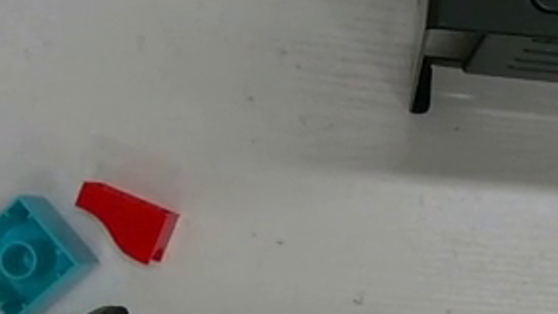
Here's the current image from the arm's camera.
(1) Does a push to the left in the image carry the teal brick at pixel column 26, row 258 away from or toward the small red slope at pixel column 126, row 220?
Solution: Away from.
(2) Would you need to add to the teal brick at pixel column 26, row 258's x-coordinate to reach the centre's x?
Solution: Yes.
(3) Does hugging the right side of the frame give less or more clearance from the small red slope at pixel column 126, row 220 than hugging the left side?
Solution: More.
